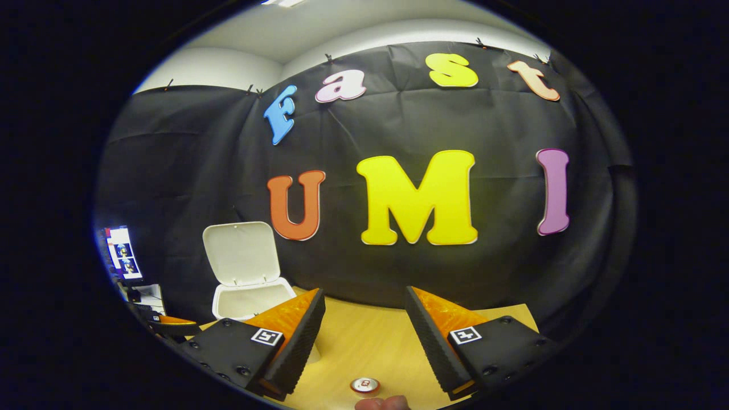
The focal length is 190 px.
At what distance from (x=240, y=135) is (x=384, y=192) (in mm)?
787

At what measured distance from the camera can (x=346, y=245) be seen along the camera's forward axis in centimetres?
60.2

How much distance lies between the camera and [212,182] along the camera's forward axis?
2.103 feet

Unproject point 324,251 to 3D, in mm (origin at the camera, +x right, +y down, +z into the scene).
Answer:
(-144, 168, 637)

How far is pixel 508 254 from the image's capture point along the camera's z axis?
40.6cm

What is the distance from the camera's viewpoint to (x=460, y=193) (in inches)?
17.58

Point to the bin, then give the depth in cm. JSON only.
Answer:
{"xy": [250, 299], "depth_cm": 38.5}

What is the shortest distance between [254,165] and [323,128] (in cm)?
35.4

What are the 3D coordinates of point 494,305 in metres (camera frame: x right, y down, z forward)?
(0.492, 0.407, 0.471)

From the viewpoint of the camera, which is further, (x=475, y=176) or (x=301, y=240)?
(x=301, y=240)

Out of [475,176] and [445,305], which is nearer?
[445,305]

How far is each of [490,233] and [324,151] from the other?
612 millimetres

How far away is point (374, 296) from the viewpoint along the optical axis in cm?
61.5

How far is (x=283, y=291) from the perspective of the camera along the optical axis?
0.438 m

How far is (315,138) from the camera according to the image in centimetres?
60.8

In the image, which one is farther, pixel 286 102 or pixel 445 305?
pixel 286 102

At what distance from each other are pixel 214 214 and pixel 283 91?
758 millimetres

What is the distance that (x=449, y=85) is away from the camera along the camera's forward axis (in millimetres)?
439

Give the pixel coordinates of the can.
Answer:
(364, 385)
